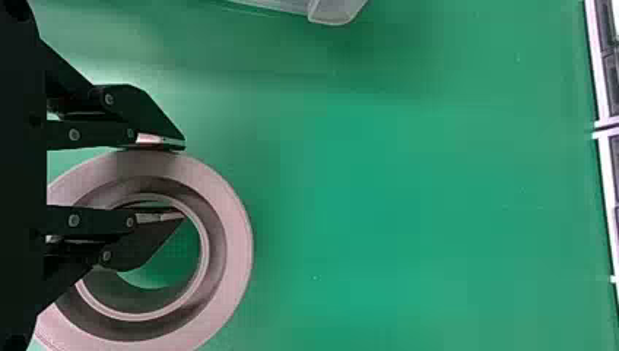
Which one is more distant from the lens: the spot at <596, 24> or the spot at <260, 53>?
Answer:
The spot at <596, 24>.
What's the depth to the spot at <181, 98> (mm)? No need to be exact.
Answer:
About 234mm.
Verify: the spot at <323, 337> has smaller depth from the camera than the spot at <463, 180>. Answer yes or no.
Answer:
Yes.
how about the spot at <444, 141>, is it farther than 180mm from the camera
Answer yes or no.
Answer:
Yes.
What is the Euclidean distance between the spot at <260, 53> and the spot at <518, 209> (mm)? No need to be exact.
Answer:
About 294mm.
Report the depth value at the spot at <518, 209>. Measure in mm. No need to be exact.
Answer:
About 319mm.
